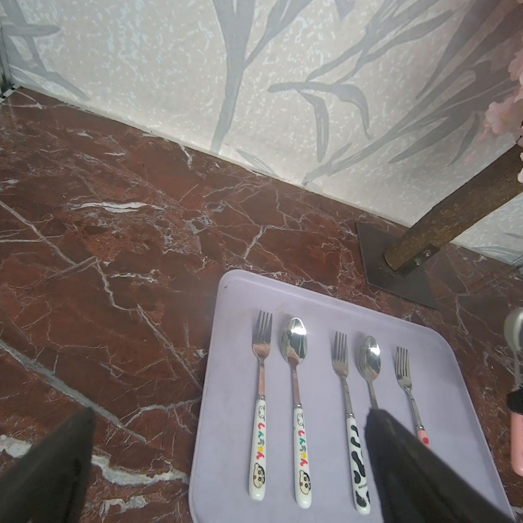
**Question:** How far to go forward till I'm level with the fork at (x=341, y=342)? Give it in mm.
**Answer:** Approx. 249 millimetres

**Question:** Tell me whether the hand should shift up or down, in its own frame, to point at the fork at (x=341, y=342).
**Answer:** Down

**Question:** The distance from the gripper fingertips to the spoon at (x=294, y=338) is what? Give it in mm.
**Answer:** Approx. 283 millimetres

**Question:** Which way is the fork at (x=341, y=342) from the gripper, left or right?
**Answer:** Right

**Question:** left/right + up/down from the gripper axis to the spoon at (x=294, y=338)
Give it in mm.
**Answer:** 83 millimetres right, then 157 millimetres down

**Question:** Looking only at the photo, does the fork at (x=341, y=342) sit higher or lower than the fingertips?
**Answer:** Higher

